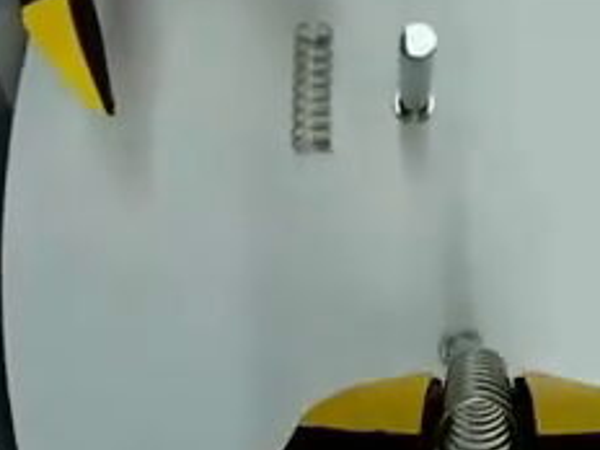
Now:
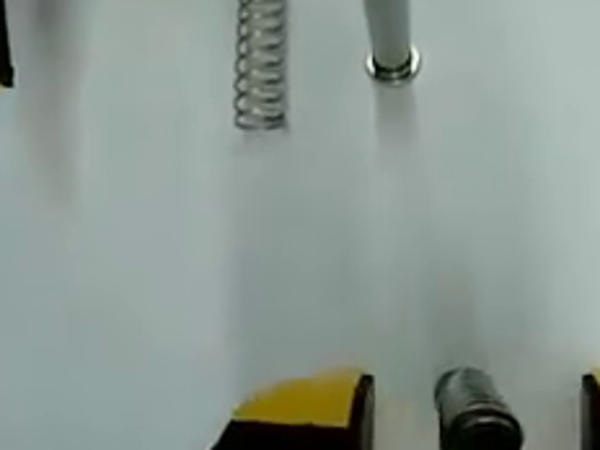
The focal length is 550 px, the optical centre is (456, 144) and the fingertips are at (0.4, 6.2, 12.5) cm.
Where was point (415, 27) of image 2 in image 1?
[433, 81]
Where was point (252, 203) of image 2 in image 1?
[302, 210]
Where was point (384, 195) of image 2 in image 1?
[404, 209]
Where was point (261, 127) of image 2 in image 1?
[310, 150]
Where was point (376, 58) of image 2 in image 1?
[402, 101]
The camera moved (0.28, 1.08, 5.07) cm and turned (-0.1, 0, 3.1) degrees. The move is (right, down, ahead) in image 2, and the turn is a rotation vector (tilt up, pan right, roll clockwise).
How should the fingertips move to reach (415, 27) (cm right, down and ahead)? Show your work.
Match in image 1: (433, 81)
Lens distortion: small
Without the rotation = (433, 81) rotated by (0.1, 0, -3.1) degrees = (430, 81)
Shift in y = 81 - 27 = 54 px
Pixels from centre = 81 - 144 = -63 px
Depth = (focal length * move down - pixels from centre * move ahead) / shift = (550 * 1.08 - (-63) * 5.07) / 54 = (594 - (-319.41)) / 54 = 913.41 / 54 = 16.9 cm
Right of the camera = (x - centre x) * depth / focal length = (415 - 456) * 16.9 / 550 = -1.3 cm
Down from the camera = (y - centre y) * depth / focal length = (27 - 144) * 16.9 / 550 = -3.6 cm
Offset = (right, down, depth) - fingertips = (-1.3, -3.6, 16.9) - (0.4, 6.2, 12.5) = (-1.7, -9.8, 4.4) cm
Is that point where the fingertips would close? no
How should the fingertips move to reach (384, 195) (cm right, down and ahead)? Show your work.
Match in image 1: (404, 209)
Lens distortion: small
Without the rotation = (404, 209) rotated by (0.1, 0, -3.1) degrees = (408, 211)
Shift in x = 408 - 384 = 24 px
Pixels from centre = 408 - 456 = -48 px
Depth = (focal length * move right - pixels from centre * move ahead) / shift = (550 * 0.28 - (-48) * 5.07) / 24 = (154 - (-243.36)) / 24 = 397.36 / 24 = 16.6 cm
Right of the camera = (x - centre x) * depth / focal length = (384 - 456) * 16.6 / 550 = -2.2 cm
Down from the camera = (y - centre y) * depth / focal length = (195 - 144) * 16.6 / 550 = 1.5 cm
Offset = (right, down, depth) - fingertips = (-2.2, 1.5, 16.6) - (0.4, 6.2, 12.5) = (-2.6, -4.7, 4.1) cm
Is that point where the fingertips would close? no
